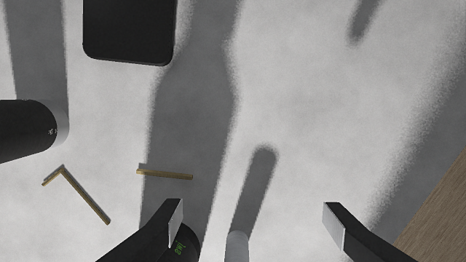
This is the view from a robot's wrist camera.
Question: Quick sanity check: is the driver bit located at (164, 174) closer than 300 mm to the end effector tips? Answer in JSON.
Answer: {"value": true}

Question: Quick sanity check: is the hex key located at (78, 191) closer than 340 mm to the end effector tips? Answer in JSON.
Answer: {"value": true}

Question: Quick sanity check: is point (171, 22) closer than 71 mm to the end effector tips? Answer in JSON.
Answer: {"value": false}

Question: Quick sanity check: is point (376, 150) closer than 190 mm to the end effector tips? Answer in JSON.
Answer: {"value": true}

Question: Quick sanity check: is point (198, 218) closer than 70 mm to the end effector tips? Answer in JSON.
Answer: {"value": false}

